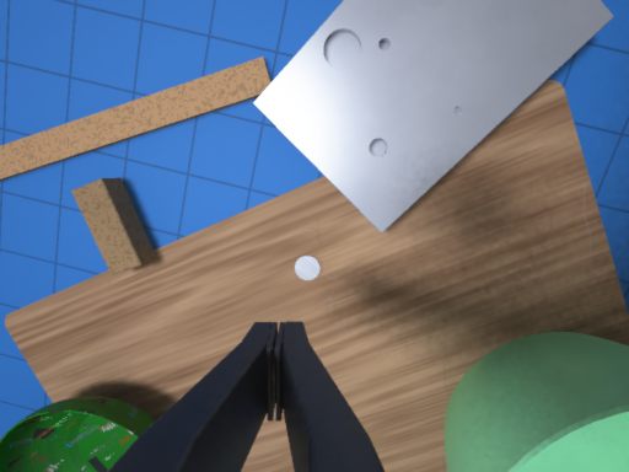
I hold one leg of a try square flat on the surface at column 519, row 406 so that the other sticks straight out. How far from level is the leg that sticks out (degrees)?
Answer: 4
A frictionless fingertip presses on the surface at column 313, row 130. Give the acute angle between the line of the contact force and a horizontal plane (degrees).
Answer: 90
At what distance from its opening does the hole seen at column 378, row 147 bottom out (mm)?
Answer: 7
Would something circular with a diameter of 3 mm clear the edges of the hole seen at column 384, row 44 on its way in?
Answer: yes
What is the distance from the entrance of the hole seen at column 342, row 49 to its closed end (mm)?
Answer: 5
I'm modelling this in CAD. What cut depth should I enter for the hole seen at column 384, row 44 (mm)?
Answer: 6
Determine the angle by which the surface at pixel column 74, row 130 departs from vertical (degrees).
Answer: 90
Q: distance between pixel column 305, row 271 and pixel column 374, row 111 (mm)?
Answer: 119
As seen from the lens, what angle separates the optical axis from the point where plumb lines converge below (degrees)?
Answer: 12
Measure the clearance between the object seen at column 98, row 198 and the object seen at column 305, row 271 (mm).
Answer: 106
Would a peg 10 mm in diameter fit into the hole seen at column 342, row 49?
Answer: yes
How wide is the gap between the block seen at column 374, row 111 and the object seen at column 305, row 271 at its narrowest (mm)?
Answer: 48
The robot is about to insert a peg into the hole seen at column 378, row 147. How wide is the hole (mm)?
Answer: 11
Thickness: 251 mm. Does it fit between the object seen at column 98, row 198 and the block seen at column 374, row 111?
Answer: no
